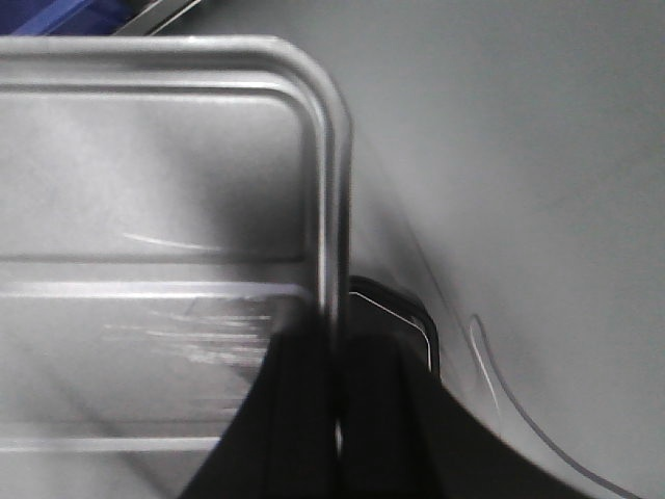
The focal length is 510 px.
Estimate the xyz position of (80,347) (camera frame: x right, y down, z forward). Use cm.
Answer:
(-7.0, 3.2, 14.4)

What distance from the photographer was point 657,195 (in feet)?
2.99

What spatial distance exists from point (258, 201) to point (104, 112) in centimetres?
4.0

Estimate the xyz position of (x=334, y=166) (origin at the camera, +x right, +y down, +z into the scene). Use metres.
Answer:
(0.001, -0.015, 0.115)

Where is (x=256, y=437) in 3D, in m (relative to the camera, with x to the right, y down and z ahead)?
(-0.011, 0.031, 0.078)

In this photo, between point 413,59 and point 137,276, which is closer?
point 137,276

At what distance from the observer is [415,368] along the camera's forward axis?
3.75 inches

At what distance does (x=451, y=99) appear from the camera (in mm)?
926

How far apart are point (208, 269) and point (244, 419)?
0.06 meters

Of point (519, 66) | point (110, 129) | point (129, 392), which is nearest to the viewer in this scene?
point (110, 129)

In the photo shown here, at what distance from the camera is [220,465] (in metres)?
0.07

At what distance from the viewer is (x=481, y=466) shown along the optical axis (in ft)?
0.22

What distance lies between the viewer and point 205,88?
114mm

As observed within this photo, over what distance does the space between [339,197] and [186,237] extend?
0.150 feet

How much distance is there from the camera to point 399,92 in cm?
93.0

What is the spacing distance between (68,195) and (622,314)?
3.350ft

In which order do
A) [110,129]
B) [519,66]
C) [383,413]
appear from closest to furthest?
[383,413]
[110,129]
[519,66]

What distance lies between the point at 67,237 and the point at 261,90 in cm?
6.7

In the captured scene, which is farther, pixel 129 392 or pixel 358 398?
pixel 129 392

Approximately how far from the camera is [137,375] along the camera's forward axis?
5.75 inches

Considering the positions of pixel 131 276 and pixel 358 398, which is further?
pixel 131 276

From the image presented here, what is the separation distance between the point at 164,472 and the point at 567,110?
93.2 cm

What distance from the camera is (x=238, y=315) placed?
0.457 ft
